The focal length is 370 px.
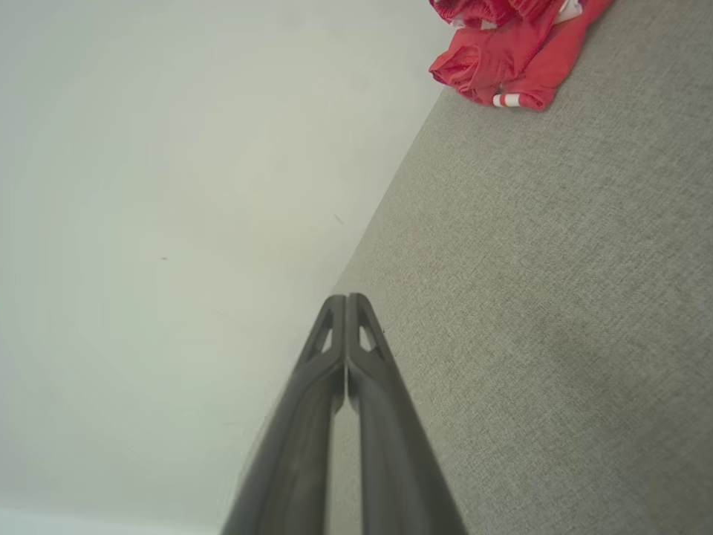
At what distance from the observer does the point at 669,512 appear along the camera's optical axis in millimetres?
108

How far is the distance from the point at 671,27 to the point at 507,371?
18.4cm

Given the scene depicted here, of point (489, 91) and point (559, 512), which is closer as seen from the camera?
point (559, 512)

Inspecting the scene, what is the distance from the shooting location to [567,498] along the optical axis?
5.34 inches

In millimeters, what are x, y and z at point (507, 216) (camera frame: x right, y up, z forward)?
(95, 32, 229)

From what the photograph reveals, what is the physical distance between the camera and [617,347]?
0.141 metres

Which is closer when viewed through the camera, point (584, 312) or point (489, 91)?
point (584, 312)

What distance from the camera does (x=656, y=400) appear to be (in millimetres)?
123

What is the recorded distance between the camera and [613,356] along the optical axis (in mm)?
141

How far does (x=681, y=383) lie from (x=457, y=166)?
9.36 inches

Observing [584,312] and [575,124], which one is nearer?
[584,312]

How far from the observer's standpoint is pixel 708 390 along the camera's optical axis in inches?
4.38

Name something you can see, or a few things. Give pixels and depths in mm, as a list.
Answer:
- garment (516, 52): 231 mm

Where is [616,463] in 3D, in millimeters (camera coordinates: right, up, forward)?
(97, -73, 127)

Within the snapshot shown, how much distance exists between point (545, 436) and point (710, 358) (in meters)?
0.069

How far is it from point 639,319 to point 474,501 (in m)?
0.116

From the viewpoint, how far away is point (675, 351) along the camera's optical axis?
0.124m

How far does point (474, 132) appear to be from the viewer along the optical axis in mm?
316
